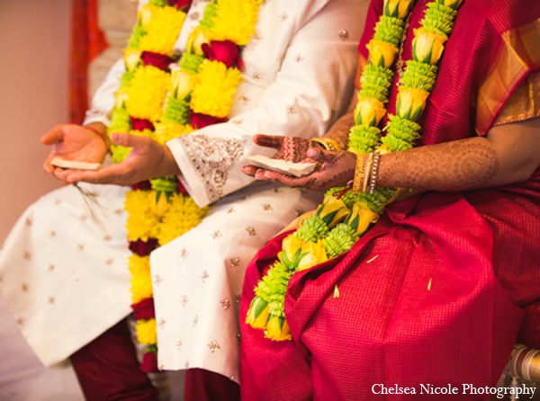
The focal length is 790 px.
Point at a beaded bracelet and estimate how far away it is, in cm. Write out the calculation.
Pixel: (374, 172)
Edges: (371, 194), (378, 150)
Apparent span = sqrt((378 - 371)**2 + (194 - 150)**2) = 45 px
Actual span ~ 6.7 cm
Depth = focal length * actual span / apparent span = 790 * 6.7 / 45 = 117.6 cm
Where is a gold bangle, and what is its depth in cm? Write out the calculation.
Pixel: (359, 172)
Edges: (355, 192), (363, 153)
Apparent span = sqrt((363 - 355)**2 + (192 - 153)**2) = 40 px
Actual span ~ 6.0 cm
Depth = focal length * actual span / apparent span = 790 * 6.0 / 40 = 118.5 cm
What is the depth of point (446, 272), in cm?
110.0
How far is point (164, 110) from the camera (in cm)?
151.7
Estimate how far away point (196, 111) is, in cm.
145.4
